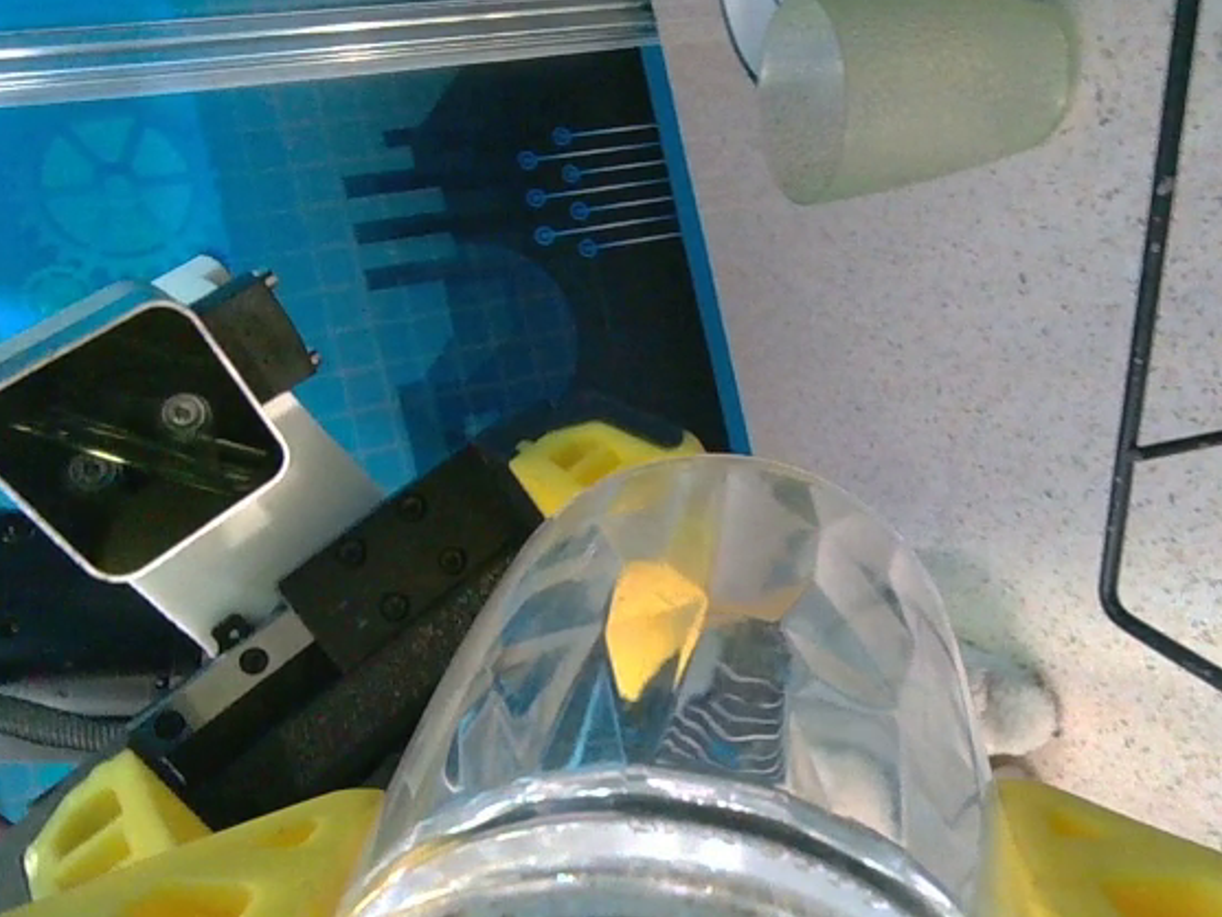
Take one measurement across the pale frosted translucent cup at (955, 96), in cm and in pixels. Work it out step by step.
Actual size: about 12.8 cm
Opposite edges: (760, 96), (1069, 96)
Size in the image = 1069 - 760 = 309 px
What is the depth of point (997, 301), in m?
0.43
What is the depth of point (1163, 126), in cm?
19.1
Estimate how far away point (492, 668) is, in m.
0.08
